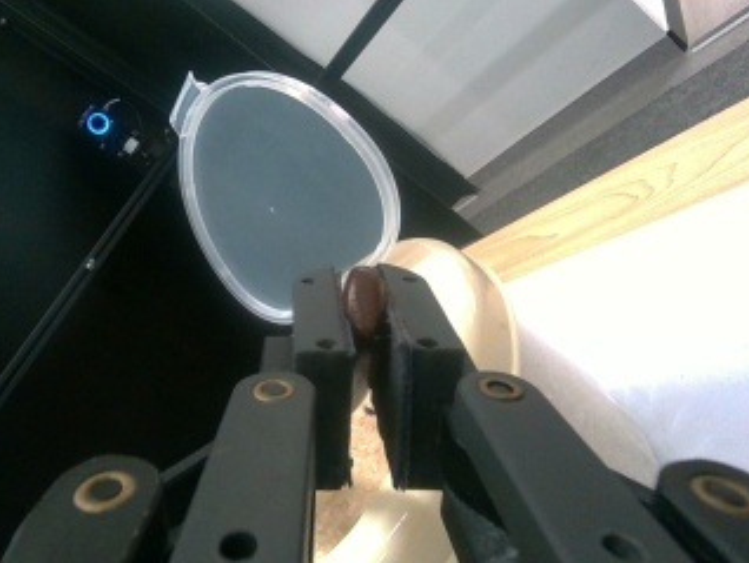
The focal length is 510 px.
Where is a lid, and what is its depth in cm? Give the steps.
Pixel: (283, 173)
Endpoints: (209, 85), (339, 270)
Apparent span = sqrt((339 - 209)^2 + (270 - 85)^2) = 226 px
Physical span: about 11.8 cm
Depth = focal length * physical span / apparent span = 510 * 11.8 / 226 = 26.6 cm
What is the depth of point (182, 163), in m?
0.311
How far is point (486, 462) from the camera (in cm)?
6.1
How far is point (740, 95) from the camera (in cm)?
123.2
